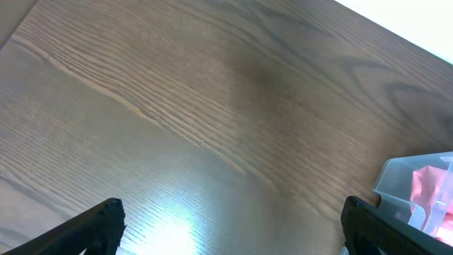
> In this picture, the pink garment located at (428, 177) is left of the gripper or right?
right
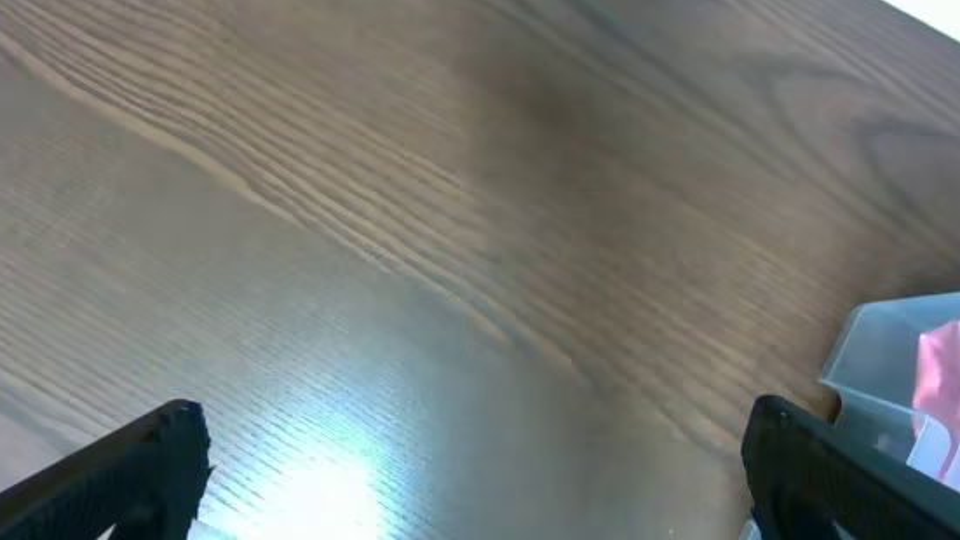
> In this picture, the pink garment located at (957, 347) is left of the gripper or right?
right
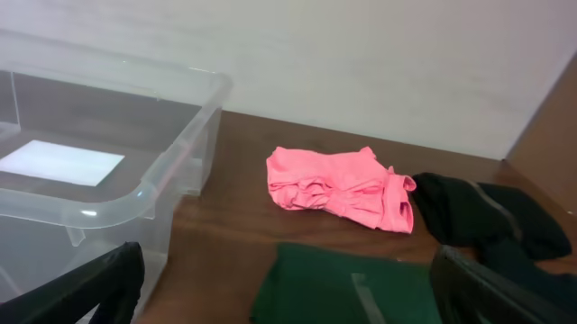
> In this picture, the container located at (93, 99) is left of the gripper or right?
left
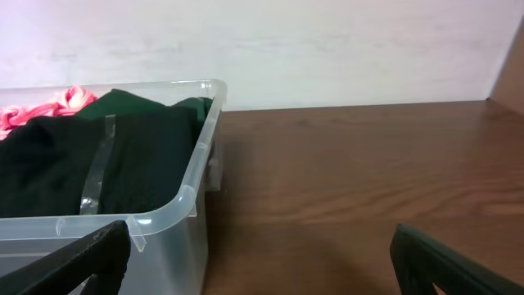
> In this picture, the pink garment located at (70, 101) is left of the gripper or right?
left
